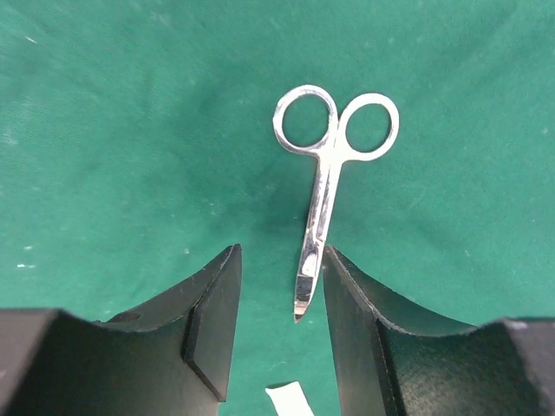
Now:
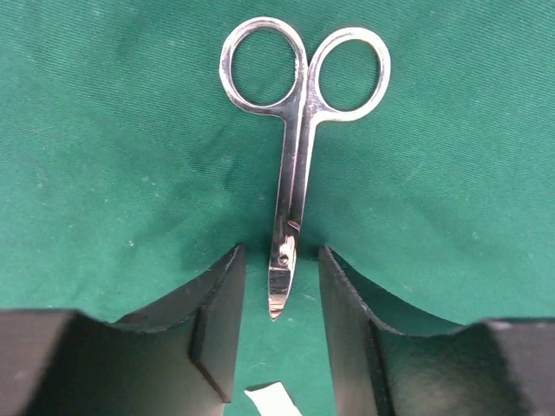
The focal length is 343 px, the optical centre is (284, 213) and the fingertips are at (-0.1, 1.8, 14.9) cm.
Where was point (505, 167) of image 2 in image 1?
[489, 198]
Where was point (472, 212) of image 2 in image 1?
[463, 234]
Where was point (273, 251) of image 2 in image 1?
[301, 261]
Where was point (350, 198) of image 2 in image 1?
[366, 220]
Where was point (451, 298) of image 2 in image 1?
[448, 308]
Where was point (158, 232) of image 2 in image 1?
[210, 243]
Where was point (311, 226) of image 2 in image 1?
[334, 242]
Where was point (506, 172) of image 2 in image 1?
[490, 203]
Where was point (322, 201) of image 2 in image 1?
[343, 221]
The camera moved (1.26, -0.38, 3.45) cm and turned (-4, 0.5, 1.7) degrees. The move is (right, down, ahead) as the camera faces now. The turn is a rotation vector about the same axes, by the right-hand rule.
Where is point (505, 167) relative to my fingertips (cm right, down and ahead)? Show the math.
In image 1: (489, 198)
Lens distortion: small
With the camera's turn undone = (489, 198) rotated by (4, -0.5, -1.7) degrees = (485, 168)
Shift in x = 485 - 505 = -20 px
Pixels from centre = 485 - 284 = 201 px
Depth = (focal length * move right - pixels from centre * move ahead) / shift = (343 * 1.26 - 201 * 3.45) / (-20) = (432.18 - 693.45) / (-20) = -261.27 / (-20) = 13.1 cm
Right of the camera: about 8.6 cm
Down from the camera: about -1.8 cm
From the fingertips = (right, down, depth) - fingertips = (8.6, -1.8, 13.1) - (-0.1, 1.8, 14.9) = (8.7, -3.6, -1.8) cm
Between the fingers? no
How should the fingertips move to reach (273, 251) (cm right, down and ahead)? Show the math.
In image 1: (301, 261)
Lens distortion: small
With the camera's turn undone = (301, 261) rotated by (4, -0.5, -1.7) degrees = (299, 236)
Shift in x = 299 - 273 = 26 px
Pixels from centre = 299 - 284 = 15 px
Depth = (focal length * move right - pixels from centre * move ahead) / shift = (343 * 1.26 - 15 * 3.45) / 26 = (432.18 - 51.75) / 26 = 380.43 / 26 = 14.6 cm
Right of the camera = (x - centre x) * depth / focal length = (273 - 284) * 14.6 / 343 = -0.5 cm
Down from the camera = (y - centre y) * depth / focal length = (251 - 213) * 14.6 / 343 = 1.6 cm
From the fingertips = (right, down, depth) - fingertips = (-0.5, 1.6, 14.6) - (-0.1, 1.8, 14.9) = (-0.4, -0.2, -0.3) cm
Between the fingers? yes
